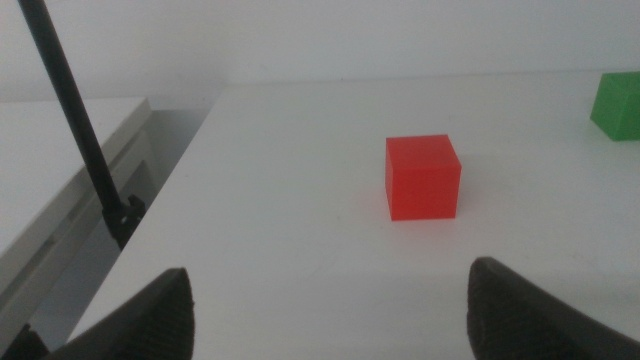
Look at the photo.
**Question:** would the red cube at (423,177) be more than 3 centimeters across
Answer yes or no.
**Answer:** Yes

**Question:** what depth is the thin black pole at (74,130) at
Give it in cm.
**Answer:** Around 43.1 centimeters

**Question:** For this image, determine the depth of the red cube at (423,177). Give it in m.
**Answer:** Around 0.339 meters

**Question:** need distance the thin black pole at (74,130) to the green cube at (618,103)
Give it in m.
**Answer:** Around 0.523 meters

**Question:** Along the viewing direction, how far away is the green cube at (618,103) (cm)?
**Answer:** Around 44.1 centimeters

